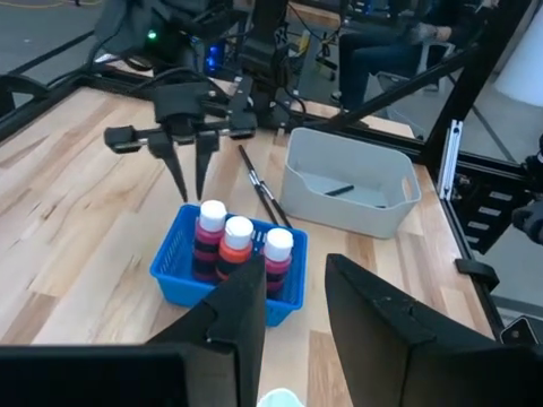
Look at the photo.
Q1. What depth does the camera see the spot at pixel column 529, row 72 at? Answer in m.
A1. Its depth is about 3.804 m.

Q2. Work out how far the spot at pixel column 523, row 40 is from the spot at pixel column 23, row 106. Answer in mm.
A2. Close to 4571 mm.

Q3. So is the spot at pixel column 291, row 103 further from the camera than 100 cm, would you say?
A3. no

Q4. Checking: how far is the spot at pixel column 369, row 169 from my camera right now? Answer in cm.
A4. I'd say 62.3 cm.

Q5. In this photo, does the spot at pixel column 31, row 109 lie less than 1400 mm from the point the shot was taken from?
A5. yes

